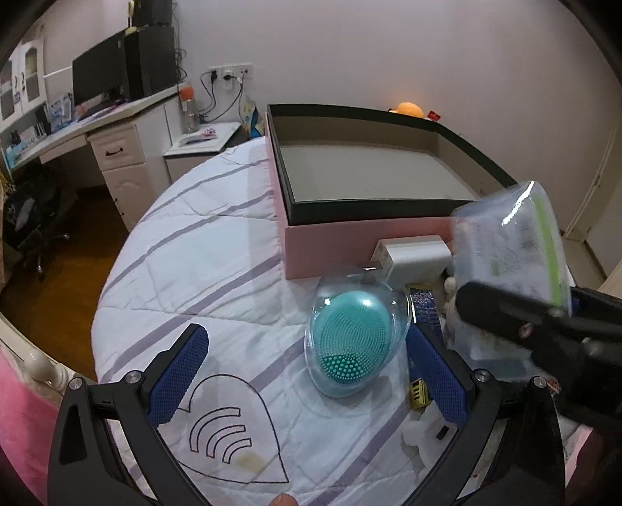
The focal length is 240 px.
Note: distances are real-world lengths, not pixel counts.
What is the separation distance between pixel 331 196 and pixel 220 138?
101.4 centimetres

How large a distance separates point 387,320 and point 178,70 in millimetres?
1452

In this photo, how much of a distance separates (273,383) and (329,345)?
37mm

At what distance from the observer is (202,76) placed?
92.8 centimetres

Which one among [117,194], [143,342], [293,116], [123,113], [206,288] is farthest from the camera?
[117,194]

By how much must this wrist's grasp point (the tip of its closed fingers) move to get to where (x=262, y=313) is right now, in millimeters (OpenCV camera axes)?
(-25, -1, 7)

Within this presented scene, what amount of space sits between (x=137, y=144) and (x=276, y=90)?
0.742 metres

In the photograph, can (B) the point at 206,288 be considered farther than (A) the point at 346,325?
Yes

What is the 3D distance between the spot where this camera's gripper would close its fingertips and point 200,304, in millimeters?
65

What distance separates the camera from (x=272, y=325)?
0.133 meters

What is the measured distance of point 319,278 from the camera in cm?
15.9

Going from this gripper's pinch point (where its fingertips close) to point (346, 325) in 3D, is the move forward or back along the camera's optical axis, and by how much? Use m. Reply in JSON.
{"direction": "back", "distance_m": 0.022}

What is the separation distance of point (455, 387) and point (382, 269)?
88 millimetres

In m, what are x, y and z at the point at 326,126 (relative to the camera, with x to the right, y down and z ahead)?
(0.030, -0.179, 0.297)

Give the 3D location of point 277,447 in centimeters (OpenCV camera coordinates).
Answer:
(-1.3, 9.1, 8.7)

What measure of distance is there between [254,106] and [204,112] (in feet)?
1.404

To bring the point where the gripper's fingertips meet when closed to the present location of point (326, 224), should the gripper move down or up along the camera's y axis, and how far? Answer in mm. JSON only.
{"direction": "up", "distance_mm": 52}

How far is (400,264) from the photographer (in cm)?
13.1

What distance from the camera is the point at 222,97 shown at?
3.385 feet

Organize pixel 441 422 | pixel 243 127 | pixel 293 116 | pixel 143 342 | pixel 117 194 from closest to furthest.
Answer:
pixel 441 422 → pixel 143 342 → pixel 293 116 → pixel 117 194 → pixel 243 127

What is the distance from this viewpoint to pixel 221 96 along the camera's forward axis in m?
1.029

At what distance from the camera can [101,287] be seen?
886 mm

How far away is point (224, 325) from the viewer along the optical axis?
0.129 m

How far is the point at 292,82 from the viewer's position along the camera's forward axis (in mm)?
997

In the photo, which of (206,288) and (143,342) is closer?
(143,342)

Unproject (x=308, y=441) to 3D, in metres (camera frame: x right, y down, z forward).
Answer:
(0.002, 0.089, 0.090)
